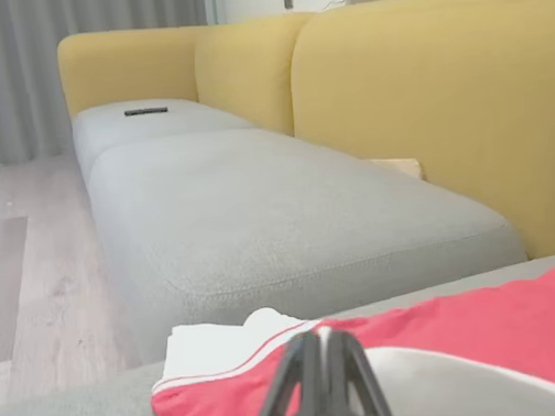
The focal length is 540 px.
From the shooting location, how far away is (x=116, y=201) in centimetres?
111.9

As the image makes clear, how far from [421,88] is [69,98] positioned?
7.170ft

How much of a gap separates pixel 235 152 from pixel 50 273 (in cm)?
78.6

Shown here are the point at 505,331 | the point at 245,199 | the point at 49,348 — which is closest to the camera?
the point at 505,331

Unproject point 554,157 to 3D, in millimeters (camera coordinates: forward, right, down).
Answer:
(788, 411, -76)

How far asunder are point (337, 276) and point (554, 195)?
0.379 m

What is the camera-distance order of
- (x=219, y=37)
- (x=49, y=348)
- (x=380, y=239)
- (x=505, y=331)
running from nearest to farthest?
(x=505, y=331), (x=380, y=239), (x=49, y=348), (x=219, y=37)

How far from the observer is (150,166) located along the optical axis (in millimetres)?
1199

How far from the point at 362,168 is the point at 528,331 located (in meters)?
0.713

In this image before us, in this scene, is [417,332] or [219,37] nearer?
[417,332]

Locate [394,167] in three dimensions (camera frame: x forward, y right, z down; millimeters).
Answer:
(1177, 254, -86)

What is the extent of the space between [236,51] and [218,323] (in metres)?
1.681

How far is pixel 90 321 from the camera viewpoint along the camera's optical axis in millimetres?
1320

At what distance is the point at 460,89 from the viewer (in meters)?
0.978

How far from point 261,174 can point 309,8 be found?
1438mm

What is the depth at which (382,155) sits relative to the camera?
1.258 metres

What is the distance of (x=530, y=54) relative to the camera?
0.822 m

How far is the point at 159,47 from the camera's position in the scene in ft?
9.202

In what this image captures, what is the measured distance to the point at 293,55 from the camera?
170.3cm

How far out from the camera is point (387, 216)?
2.588 feet

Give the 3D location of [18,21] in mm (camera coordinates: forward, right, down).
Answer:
(3444, -1506, -1073)

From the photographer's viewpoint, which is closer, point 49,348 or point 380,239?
point 380,239

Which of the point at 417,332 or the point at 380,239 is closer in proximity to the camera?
the point at 417,332
